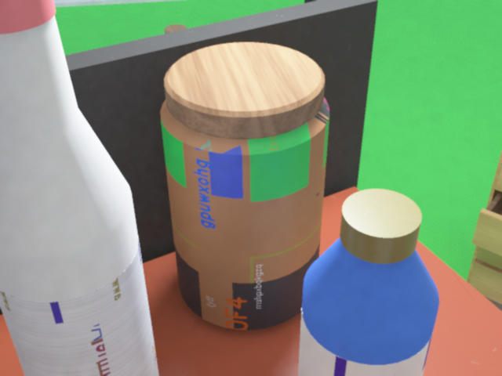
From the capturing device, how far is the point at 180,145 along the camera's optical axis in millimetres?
306

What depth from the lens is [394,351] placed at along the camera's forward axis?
0.816 feet

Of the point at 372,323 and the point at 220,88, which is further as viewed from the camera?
the point at 220,88

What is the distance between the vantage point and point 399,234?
0.23m

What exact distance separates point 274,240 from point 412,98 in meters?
1.81

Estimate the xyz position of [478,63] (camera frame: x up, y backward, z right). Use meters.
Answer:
(0.439, -2.239, 0.804)

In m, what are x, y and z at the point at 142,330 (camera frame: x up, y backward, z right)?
(-0.062, -0.277, -0.047)

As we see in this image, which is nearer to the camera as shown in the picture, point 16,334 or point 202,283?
point 16,334

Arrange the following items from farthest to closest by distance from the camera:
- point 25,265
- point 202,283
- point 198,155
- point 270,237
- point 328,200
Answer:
point 328,200
point 202,283
point 270,237
point 198,155
point 25,265

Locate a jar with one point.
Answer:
[245, 179]

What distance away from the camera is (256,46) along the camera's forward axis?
0.34 metres

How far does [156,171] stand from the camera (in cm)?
40.0

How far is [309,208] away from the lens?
0.33 metres

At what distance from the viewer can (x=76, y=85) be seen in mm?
343

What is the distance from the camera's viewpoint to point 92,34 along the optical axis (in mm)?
2479

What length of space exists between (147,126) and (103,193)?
6.02 inches

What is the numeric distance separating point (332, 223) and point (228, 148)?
177 millimetres

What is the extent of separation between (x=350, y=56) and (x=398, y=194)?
7.92 inches
